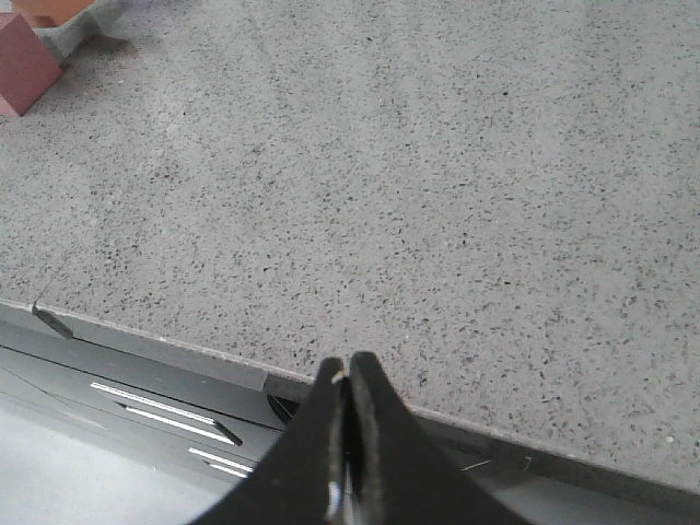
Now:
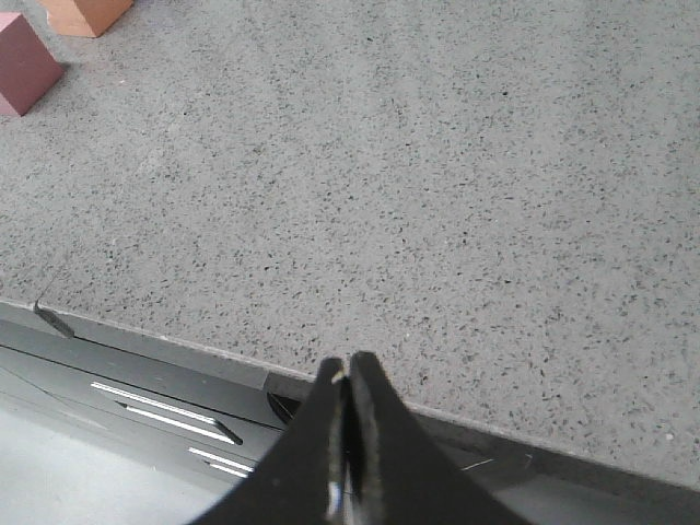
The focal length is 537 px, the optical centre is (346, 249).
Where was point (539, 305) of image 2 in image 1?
[539, 307]
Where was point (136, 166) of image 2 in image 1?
[135, 167]
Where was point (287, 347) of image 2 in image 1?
[285, 348]
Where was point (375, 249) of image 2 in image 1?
[375, 250]
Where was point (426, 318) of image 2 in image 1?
[425, 320]
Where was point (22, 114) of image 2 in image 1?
[21, 114]
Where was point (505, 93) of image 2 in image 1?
[506, 93]
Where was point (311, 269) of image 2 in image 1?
[310, 270]
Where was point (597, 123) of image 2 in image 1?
[598, 123]
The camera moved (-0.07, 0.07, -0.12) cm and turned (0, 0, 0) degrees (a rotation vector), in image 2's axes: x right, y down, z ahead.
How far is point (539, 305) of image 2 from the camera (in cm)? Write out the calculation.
Same point in image 1: (539, 307)
Lens distortion: small
With the camera's turn undone = (539, 307) rotated by (0, 0, 0) degrees = (539, 307)
Shift in y = 307 - 305 = 2 px, too small to triangulate
Depth by eye ≈ 25.8 cm
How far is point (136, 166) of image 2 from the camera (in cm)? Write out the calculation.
Same point in image 1: (135, 167)
Lens distortion: small
With the camera's turn undone = (135, 167) rotated by (0, 0, 0) degrees = (135, 167)
Shift in x = 135 - 136 = -1 px, too small to triangulate
Depth by eye ≈ 38.9 cm
